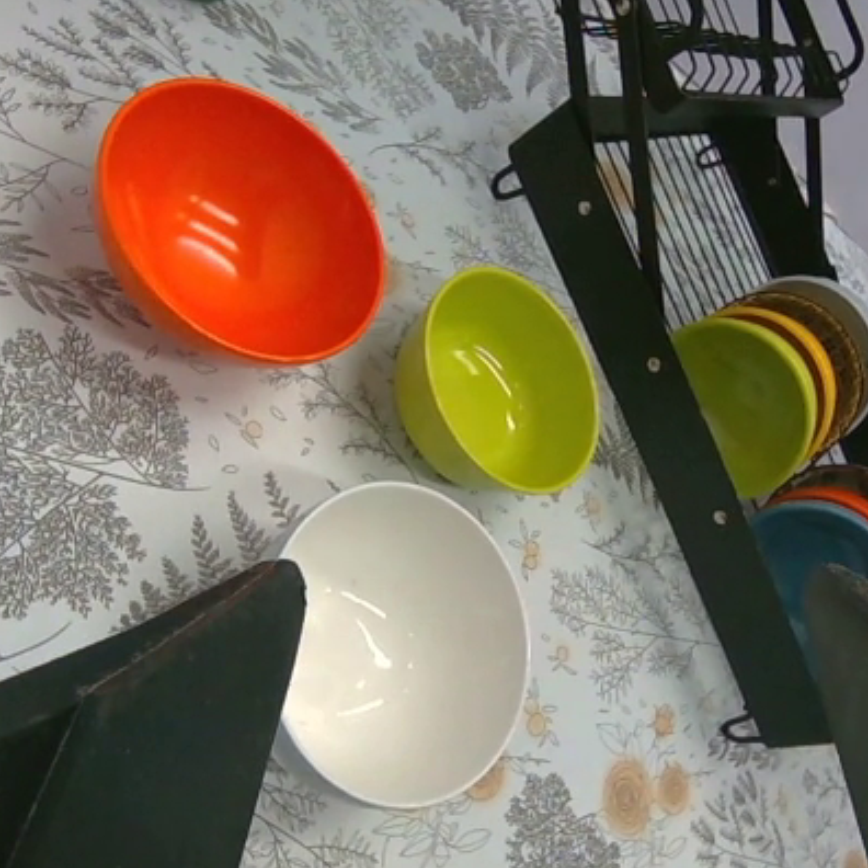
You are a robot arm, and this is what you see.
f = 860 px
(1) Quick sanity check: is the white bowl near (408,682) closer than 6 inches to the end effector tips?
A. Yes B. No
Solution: B. No
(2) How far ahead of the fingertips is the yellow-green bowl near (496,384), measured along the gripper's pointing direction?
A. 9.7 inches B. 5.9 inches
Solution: A. 9.7 inches
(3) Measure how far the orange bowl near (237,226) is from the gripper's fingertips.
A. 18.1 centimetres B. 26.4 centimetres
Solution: B. 26.4 centimetres
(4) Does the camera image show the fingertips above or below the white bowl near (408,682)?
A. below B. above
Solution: B. above
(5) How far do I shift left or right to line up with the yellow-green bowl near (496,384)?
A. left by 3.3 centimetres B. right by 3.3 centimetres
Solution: A. left by 3.3 centimetres
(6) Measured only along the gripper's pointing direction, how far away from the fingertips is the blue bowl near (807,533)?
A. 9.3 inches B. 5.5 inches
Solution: A. 9.3 inches
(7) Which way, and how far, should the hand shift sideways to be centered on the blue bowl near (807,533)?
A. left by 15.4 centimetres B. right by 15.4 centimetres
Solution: B. right by 15.4 centimetres
